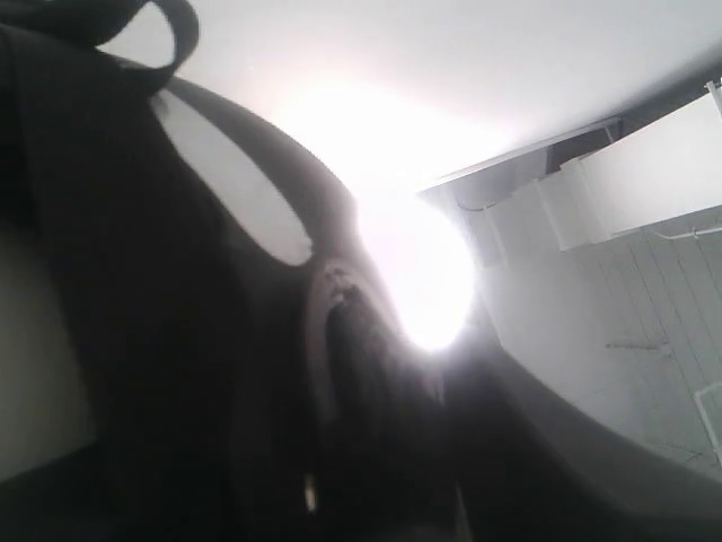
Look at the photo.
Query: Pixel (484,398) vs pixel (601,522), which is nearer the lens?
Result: pixel (601,522)
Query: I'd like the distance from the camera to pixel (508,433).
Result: 7.6 cm
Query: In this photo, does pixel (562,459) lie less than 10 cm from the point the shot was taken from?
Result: yes
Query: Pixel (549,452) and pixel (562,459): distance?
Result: 0.2 cm
